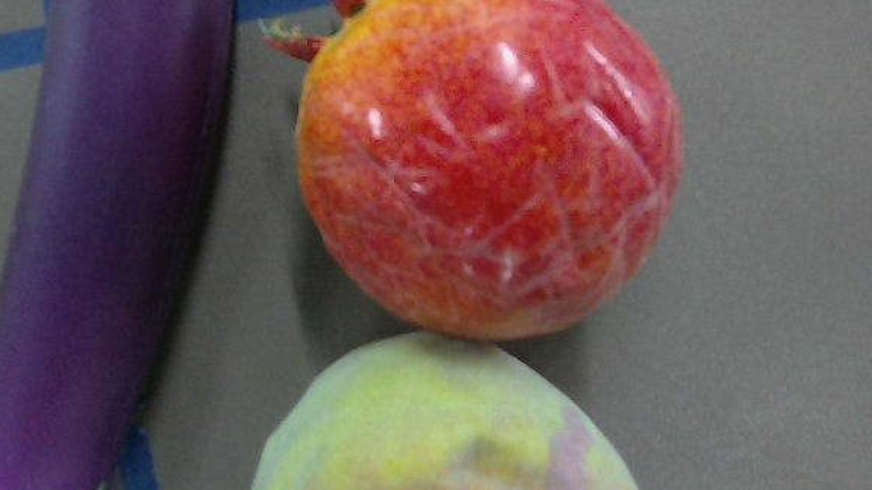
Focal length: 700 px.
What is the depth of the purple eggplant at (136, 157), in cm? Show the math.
Real size ≈ 4.4 cm
Opposite edges: (30, 138), (210, 171)
Size in pixels = sqrt((210 - 30)^2 + (171 - 138)^2) = 183 px
Depth = focal length * real size / size in pixels = 700 * 4.4 / 183 = 16.8 cm
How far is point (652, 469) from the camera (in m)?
0.186
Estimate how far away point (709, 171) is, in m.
0.188
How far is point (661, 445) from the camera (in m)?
0.186
